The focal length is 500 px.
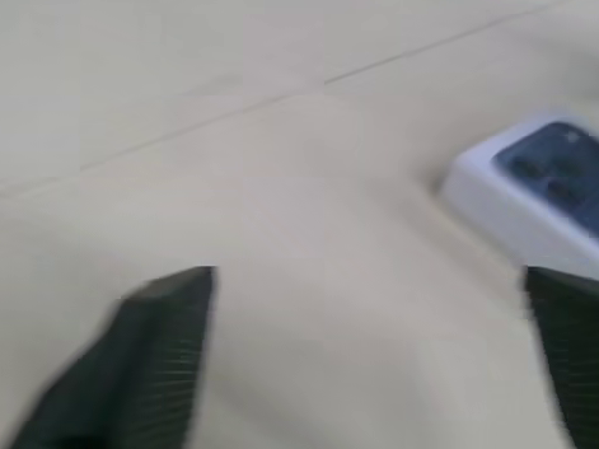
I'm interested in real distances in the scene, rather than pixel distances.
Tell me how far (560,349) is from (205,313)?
0.212 ft

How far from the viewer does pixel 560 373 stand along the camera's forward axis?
83mm

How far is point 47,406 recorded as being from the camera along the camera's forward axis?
0.209 feet

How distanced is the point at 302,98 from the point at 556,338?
8.40 inches

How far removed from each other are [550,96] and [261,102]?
18.1 cm

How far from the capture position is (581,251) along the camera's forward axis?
19.3 cm

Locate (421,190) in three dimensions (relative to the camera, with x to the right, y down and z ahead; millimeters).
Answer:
(57, -16, 229)

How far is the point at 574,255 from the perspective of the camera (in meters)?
0.20

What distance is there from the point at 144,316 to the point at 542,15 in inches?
17.58

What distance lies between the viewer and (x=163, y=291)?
0.266 feet

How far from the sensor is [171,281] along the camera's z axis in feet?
0.29

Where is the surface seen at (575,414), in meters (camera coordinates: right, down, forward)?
(0.045, 0.031, 0.078)

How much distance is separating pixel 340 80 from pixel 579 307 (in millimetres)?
237

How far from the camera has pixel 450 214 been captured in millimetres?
220

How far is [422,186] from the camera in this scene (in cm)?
23.2

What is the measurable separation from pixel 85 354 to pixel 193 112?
0.665 ft

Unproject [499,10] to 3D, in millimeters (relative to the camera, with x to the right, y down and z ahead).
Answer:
(164, -176, 404)

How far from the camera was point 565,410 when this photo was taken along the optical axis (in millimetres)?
81
